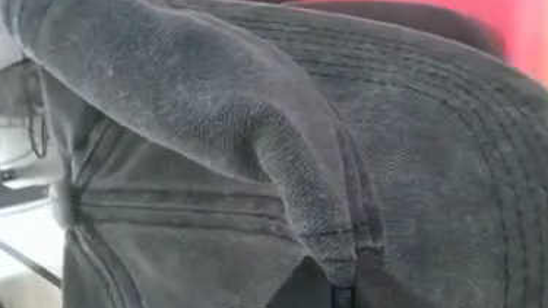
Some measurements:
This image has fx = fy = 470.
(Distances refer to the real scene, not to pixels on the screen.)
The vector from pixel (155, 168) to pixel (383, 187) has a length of 6.7 centimetres.
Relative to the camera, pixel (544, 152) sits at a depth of 12.1 centimetres.
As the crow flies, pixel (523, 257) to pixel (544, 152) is 2.8 centimetres.
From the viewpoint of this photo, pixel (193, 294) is 14.3 centimetres away.
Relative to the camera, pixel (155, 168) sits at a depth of 14.1 centimetres.
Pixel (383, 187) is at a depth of 11.5 centimetres.
